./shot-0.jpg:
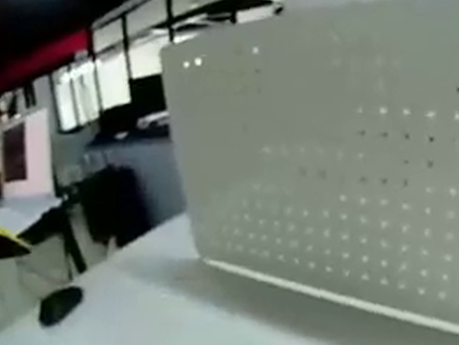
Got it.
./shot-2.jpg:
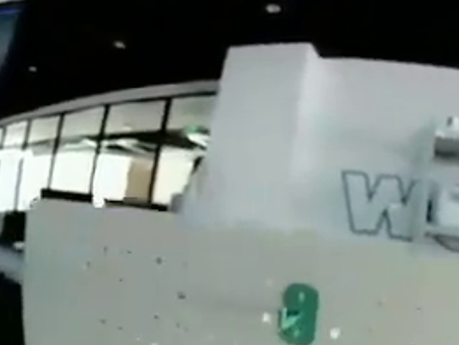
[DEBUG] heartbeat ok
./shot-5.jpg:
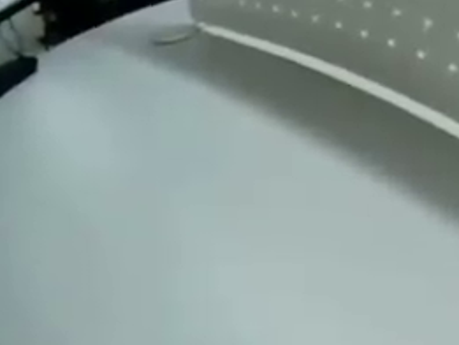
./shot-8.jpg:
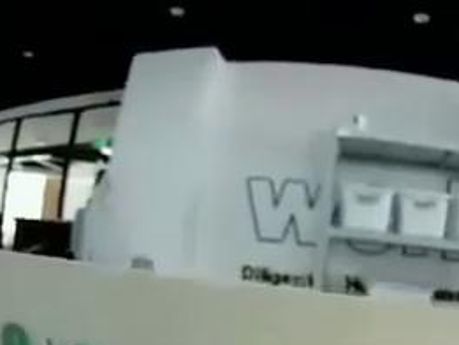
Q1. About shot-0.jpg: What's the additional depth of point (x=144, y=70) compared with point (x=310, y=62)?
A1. ~471.0 cm

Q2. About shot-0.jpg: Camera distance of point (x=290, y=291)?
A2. ~51.1 cm

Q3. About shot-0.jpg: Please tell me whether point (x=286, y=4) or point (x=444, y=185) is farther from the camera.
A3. Point (x=286, y=4)

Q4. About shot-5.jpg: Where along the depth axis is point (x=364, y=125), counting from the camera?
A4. ~25.3 cm

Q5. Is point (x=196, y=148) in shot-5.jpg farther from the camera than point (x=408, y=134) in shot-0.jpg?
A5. No

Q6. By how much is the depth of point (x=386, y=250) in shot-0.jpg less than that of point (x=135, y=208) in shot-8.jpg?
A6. 232.8 cm

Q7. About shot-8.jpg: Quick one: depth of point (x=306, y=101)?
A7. ~278.4 cm

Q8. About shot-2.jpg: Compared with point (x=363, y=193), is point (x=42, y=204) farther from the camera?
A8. No

